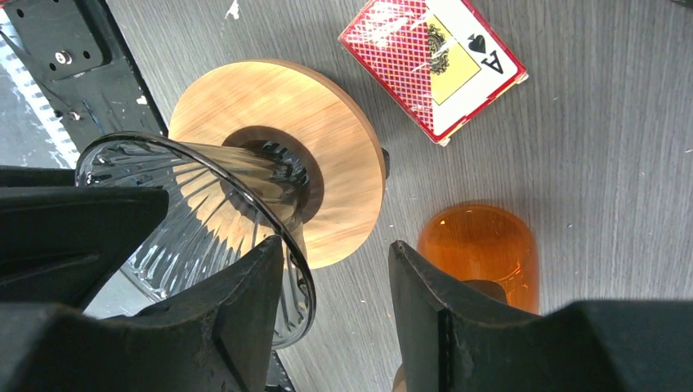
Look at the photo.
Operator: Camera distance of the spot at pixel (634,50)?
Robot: approximately 196 mm
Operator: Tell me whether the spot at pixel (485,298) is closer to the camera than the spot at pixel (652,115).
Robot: yes
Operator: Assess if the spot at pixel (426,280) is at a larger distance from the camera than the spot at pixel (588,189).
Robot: no
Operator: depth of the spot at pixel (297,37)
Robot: approximately 238 mm
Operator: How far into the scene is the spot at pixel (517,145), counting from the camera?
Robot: approximately 237 mm
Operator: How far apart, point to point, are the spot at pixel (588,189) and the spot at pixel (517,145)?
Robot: approximately 58 mm
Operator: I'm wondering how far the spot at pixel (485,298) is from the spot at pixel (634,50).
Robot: approximately 203 mm
